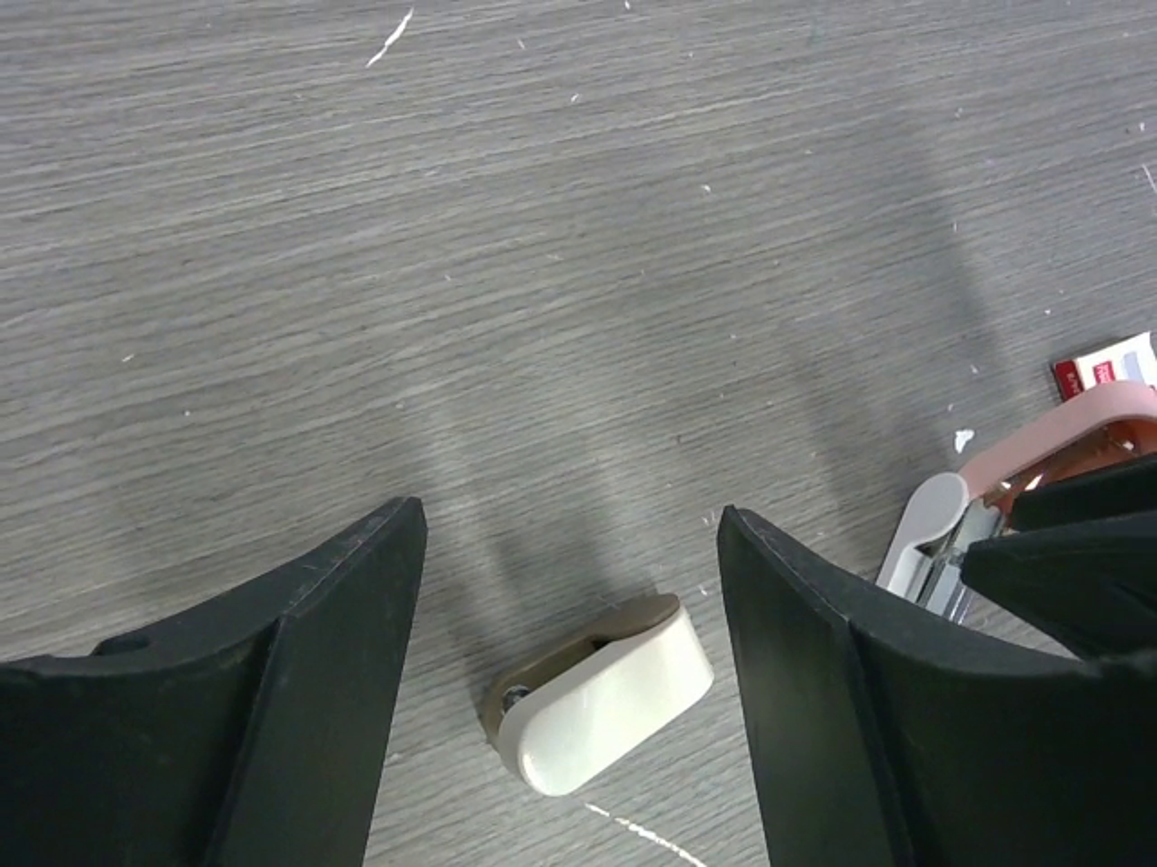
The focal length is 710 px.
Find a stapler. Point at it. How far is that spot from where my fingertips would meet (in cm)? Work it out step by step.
Where the fingertips would meet: at (568, 517), depth ~ 14.9 cm
Stapler: at (564, 714), depth ~ 17.4 cm
Ahead = object depth - fingertip depth = 17.4 - 14.9 = 2.5 cm
Right of the fingertips ~ -0.1 cm
Down from the fingertips ~ 5.1 cm
Distance = sqrt(ahead**2 + right**2 + down**2) = sqrt(2.5**2 + (-0.1)**2 + 5.1**2) = 5.7 cm
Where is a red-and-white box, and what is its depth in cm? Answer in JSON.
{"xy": [1130, 360], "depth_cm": 26.8}
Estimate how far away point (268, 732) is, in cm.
7.5
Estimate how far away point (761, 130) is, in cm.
25.4
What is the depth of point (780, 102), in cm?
25.7
